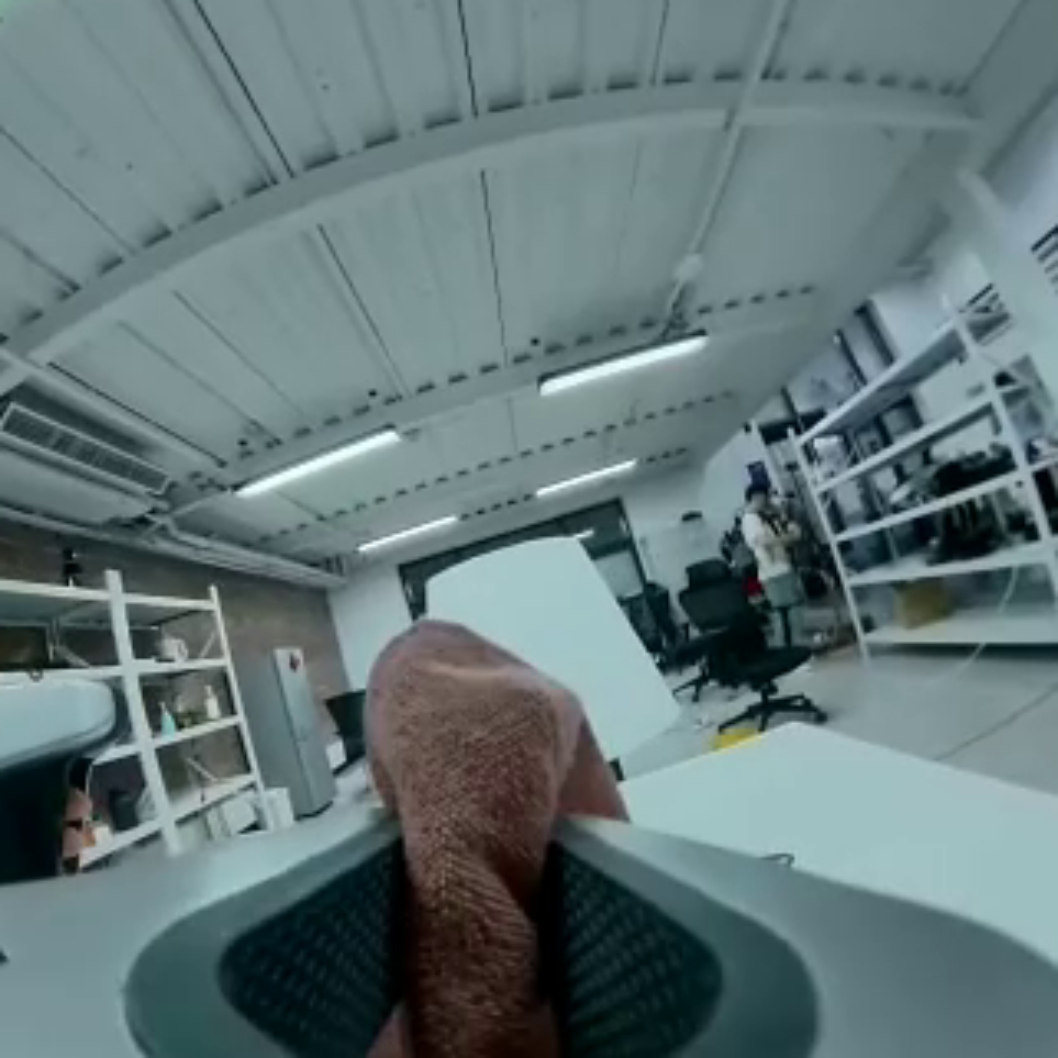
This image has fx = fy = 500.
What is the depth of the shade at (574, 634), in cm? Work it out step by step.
Real span ≈ 20.7 cm
Edge pixels: (476, 558), (677, 714)
Apparent span = √((677 − 476)² + (714 − 558)²) = 254 px
Distance = focal length × real span ÷ apparent span = 500 × 20.7 ÷ 254 = 40.7 cm
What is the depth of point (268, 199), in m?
1.541
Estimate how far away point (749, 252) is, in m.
2.626
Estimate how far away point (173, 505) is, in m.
3.552
